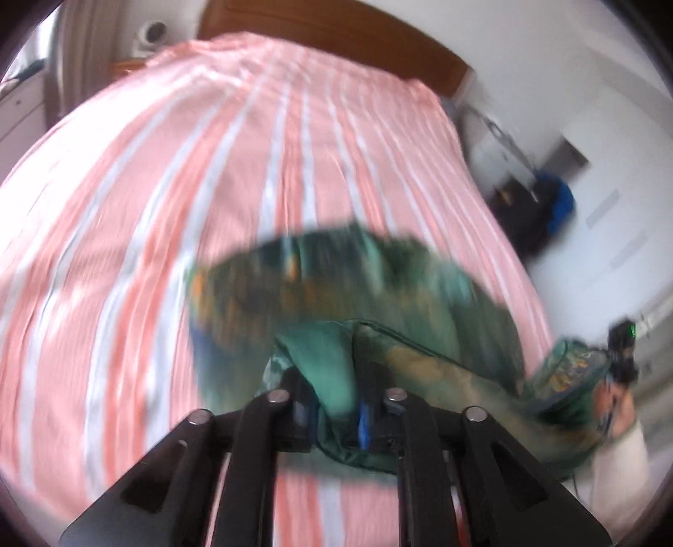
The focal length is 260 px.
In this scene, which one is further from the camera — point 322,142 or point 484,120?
point 484,120

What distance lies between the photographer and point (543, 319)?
0.720 metres

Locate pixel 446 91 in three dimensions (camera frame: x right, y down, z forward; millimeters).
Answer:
(848, -1436, 1431)

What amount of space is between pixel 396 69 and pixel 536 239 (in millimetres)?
1756

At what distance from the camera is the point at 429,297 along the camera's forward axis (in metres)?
0.380

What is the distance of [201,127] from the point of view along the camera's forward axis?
49.4 centimetres

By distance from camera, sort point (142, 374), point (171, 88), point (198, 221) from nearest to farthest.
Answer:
point (142, 374), point (198, 221), point (171, 88)

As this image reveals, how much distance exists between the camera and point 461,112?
1.711 m

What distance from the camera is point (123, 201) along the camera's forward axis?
31.6cm

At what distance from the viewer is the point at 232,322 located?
0.284 m

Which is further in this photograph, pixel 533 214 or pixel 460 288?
pixel 533 214

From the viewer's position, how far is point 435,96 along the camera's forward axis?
136.3 centimetres

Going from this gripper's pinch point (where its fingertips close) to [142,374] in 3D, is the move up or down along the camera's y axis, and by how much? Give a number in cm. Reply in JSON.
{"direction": "down", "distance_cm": 7.6}

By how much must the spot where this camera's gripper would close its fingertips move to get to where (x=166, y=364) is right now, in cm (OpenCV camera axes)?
(-19.9, 6.4, 11.7)

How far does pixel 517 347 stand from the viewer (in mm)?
418

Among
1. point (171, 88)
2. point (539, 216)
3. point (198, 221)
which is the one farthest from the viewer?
point (539, 216)

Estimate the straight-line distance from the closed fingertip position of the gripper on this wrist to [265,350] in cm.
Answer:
16.3

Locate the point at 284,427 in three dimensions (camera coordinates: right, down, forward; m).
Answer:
(-0.015, 0.045, 0.070)

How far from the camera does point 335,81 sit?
1053mm

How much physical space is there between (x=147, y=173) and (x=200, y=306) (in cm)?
30.6

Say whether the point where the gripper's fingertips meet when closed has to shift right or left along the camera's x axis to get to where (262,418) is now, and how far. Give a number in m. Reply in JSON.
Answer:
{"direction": "left", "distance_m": 0.021}

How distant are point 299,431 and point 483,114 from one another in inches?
104.07

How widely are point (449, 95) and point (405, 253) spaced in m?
1.884

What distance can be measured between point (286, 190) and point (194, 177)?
0.614ft

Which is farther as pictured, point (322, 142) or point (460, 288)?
point (322, 142)

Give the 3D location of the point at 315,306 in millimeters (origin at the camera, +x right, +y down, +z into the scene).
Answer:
(-23, 31, 313)

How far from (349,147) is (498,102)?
2.068 meters
